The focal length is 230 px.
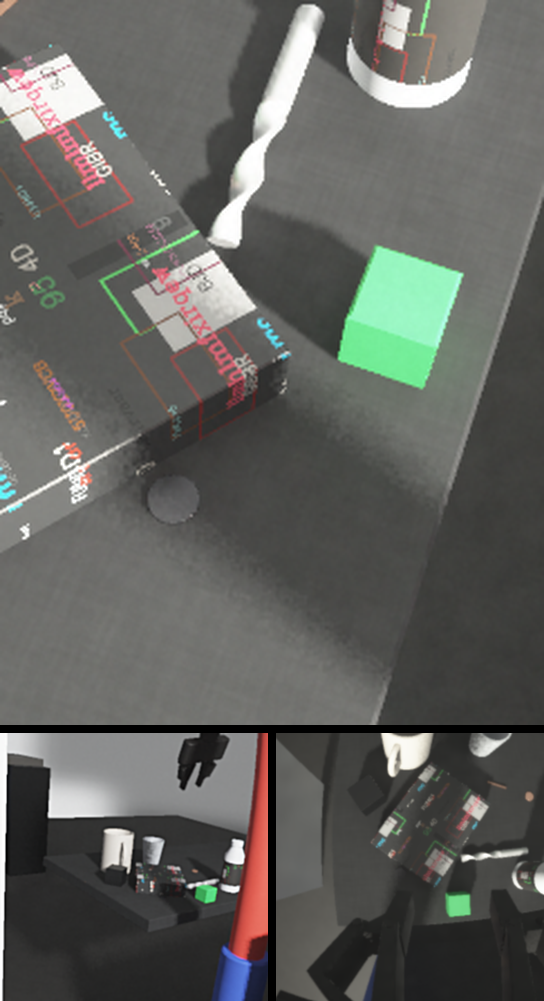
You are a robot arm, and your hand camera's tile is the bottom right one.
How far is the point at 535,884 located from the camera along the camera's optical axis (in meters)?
0.315

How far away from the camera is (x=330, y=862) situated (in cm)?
114.5

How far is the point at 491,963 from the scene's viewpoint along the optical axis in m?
0.845

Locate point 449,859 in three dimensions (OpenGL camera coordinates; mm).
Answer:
(64, 12, -367)

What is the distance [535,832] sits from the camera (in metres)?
0.397

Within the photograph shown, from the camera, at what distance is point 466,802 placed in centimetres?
36.3

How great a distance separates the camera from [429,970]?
2.807 feet

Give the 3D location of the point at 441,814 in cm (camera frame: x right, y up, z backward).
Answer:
(5.0, 8.6, -36.4)

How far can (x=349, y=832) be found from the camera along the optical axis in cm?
39.8

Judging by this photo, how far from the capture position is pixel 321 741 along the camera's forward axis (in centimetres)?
112.1

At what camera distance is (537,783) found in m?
0.393
